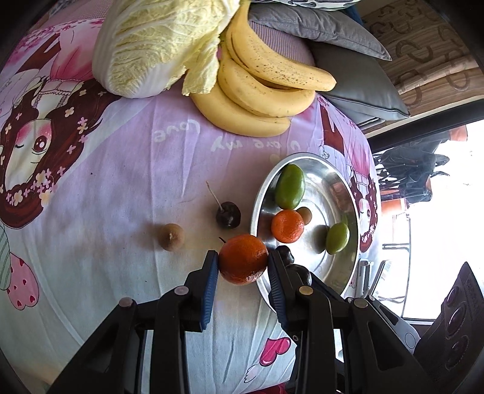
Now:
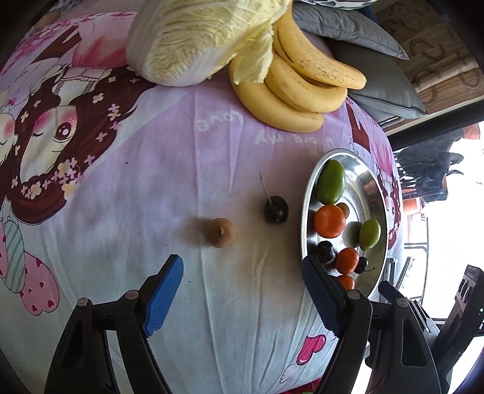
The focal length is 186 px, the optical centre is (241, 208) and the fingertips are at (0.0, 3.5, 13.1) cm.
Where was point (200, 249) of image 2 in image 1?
[154, 252]
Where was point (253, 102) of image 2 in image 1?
[210, 110]
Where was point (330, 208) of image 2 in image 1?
[287, 213]
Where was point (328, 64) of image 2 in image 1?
[288, 67]
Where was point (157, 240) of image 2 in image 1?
[116, 244]
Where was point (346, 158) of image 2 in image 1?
[310, 161]
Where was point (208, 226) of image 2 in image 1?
[161, 232]
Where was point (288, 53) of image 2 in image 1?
[242, 59]
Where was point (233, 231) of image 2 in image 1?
[182, 236]
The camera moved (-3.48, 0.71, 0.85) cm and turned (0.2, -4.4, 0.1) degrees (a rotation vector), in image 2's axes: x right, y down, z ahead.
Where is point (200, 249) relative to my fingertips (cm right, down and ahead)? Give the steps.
Same point in image 1: (154, 252)
Lens distortion: too large to triangulate
Depth by eye: about 15.8 cm
Right of the camera: about -3.6 cm
Down from the camera: about 3.6 cm
Offset = (right, down, depth) - fingertips = (-3.6, 3.6, 15.8) - (0.0, 3.5, 13.1) = (-3.6, 0.1, 2.7) cm
Between the fingers? no
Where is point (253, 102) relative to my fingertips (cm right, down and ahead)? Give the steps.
Same point in image 1: (210, 110)
Lens distortion: too large to triangulate
Depth by eye: about 17.9 cm
Right of the camera: about 1.3 cm
Down from the camera: about -11.5 cm
Offset = (right, down, depth) - fingertips = (1.3, -11.5, 17.9) - (0.0, 3.5, 13.1) = (1.3, -15.0, 4.8) cm
Between the fingers? no
